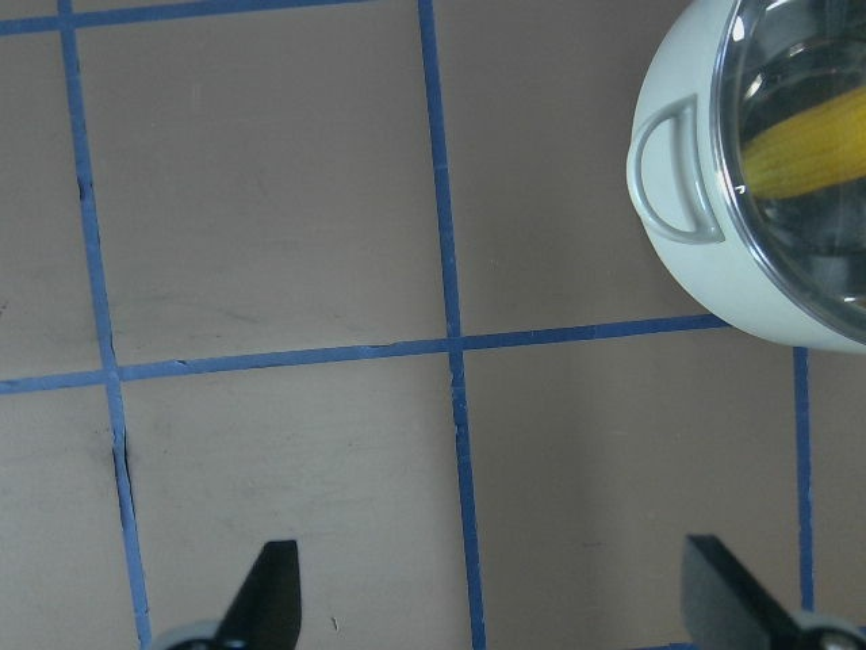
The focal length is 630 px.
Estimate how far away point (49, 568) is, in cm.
44.4
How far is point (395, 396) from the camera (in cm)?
43.5
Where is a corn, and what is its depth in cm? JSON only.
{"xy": [809, 152], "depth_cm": 34.0}
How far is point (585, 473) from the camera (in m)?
0.441
